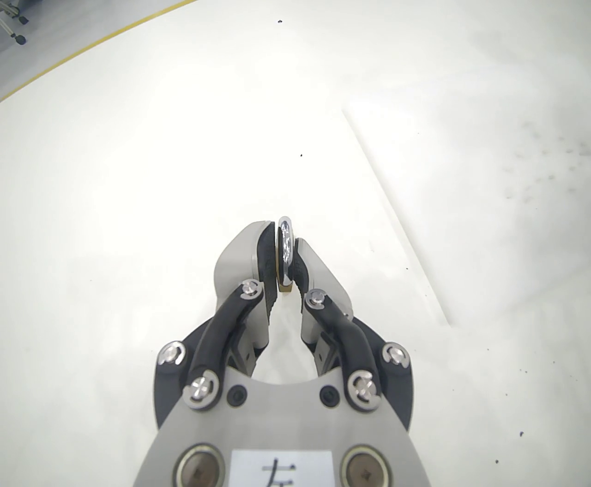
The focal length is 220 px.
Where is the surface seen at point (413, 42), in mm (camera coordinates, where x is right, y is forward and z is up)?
(127, 206, 203)

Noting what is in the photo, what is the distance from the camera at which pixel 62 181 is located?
0.609 ft

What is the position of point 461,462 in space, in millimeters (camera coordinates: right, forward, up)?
(123, 136, -153)

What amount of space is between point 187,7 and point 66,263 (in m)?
0.298

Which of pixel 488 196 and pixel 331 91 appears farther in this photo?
pixel 331 91

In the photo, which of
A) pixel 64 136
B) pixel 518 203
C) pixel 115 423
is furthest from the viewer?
pixel 64 136

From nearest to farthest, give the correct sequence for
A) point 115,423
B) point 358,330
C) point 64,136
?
point 358,330 < point 115,423 < point 64,136

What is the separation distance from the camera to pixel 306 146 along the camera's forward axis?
0.186m

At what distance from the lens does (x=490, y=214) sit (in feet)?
0.550

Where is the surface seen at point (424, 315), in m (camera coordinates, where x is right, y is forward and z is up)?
(0.099, 0.156, -0.052)

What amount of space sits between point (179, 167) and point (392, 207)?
0.178 meters

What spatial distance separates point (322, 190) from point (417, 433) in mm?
186

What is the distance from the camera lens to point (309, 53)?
0.206 metres

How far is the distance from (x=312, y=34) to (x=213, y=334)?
0.283m

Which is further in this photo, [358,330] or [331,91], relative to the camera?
[331,91]

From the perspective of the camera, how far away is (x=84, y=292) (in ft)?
0.544

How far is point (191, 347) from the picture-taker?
2.97 inches

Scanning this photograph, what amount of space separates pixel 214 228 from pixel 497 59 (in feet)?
1.073

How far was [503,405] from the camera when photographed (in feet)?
0.466

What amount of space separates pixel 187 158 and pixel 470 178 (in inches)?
9.36

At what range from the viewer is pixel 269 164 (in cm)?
18.3

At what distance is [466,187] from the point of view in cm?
17.3
